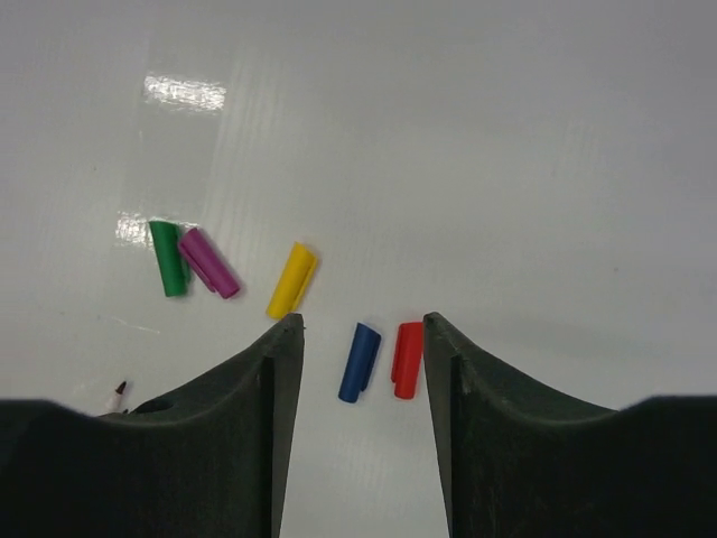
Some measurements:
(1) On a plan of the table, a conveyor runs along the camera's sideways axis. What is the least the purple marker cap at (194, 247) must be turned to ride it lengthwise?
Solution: 53 degrees.
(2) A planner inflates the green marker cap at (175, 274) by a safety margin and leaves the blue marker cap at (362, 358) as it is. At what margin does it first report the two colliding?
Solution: 3.7 in.
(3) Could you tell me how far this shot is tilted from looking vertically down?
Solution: 4 degrees.
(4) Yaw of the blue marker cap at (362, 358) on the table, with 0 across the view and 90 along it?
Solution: 75 degrees.
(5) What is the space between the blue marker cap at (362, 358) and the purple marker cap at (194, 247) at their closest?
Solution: 2.6 in.
